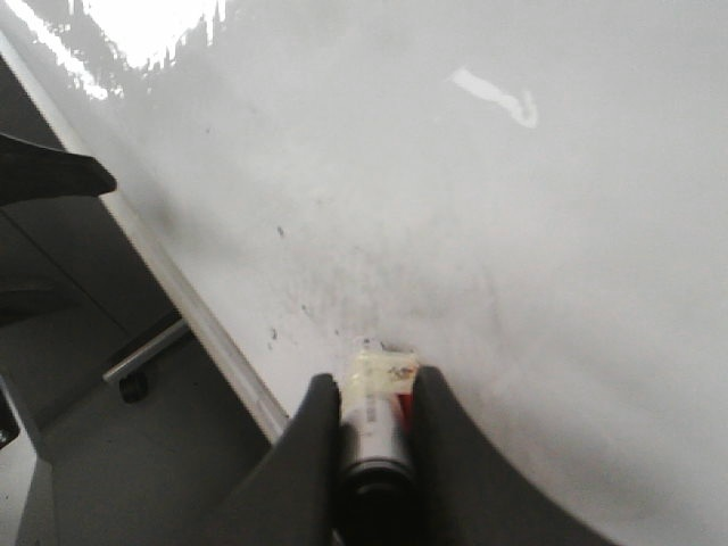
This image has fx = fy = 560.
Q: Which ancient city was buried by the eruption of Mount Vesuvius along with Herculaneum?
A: Pompeii.
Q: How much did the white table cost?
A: The photo can't show that.
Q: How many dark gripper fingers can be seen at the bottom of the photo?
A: There are two dark fingers at the bottom.
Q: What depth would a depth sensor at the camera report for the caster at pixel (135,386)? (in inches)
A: 52.2 inches
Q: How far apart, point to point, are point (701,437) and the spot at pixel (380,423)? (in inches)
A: 5.0 inches
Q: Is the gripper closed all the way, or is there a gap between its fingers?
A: It's partly open, with a gap between its two dark fingers.
